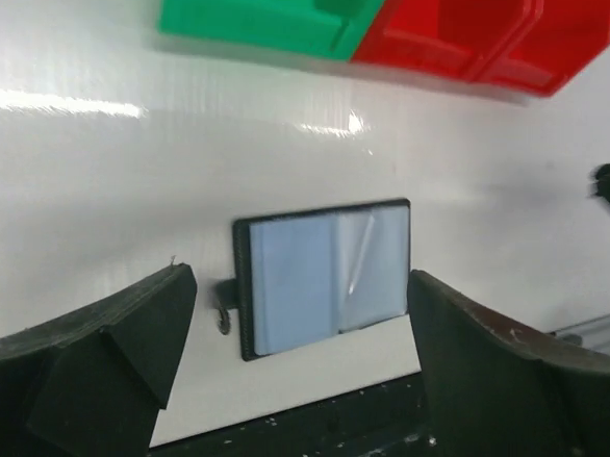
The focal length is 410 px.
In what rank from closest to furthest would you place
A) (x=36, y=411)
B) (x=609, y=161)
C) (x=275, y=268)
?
(x=36, y=411)
(x=275, y=268)
(x=609, y=161)

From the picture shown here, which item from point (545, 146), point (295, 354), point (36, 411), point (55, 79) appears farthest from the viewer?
point (545, 146)

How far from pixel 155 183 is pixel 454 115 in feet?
0.86

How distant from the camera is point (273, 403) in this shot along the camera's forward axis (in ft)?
1.01

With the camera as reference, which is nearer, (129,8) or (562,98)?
(129,8)

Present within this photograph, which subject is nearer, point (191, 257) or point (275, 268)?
point (191, 257)

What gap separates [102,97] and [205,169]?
0.225 ft

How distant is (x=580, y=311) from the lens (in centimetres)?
53.7

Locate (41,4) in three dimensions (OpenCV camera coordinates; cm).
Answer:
(-13.2, -11.2, 20.5)

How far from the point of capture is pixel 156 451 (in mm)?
268

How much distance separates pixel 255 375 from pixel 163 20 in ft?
0.77

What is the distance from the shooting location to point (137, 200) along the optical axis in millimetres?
240

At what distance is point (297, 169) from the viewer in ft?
0.95

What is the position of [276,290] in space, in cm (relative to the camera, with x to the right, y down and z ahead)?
(-2.0, 4.4, 28.7)

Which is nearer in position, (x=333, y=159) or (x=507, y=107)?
(x=333, y=159)

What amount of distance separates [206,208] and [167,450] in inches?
6.46

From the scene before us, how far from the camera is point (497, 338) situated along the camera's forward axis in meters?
0.08

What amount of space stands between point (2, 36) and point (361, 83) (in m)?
0.22

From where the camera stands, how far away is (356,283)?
0.32m

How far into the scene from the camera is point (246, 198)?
10.77 inches

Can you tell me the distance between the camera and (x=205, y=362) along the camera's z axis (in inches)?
10.87

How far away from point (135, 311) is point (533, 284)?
48.0 centimetres

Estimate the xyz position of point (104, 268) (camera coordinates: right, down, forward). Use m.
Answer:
(-0.116, 0.023, 0.236)
